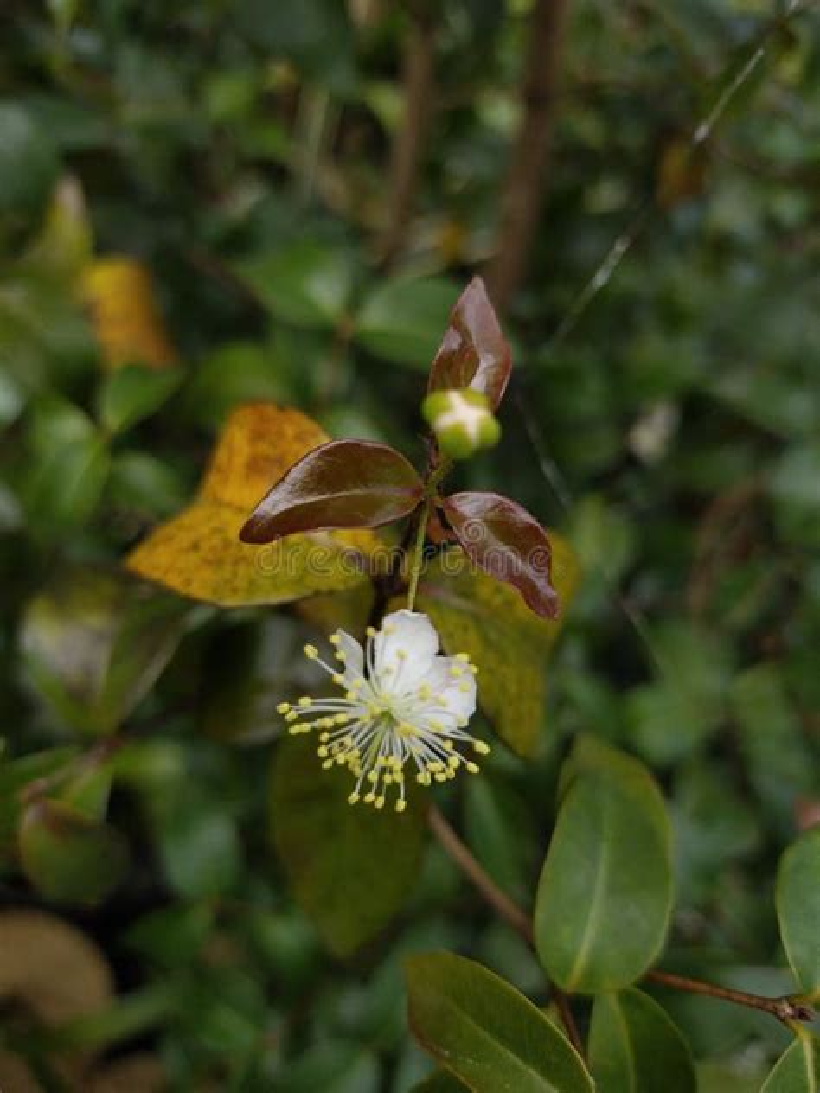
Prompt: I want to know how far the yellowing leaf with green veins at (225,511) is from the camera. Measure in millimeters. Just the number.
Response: 172

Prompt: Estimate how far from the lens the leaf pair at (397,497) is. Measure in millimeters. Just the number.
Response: 153

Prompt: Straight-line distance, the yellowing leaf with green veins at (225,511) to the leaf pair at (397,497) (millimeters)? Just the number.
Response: 26

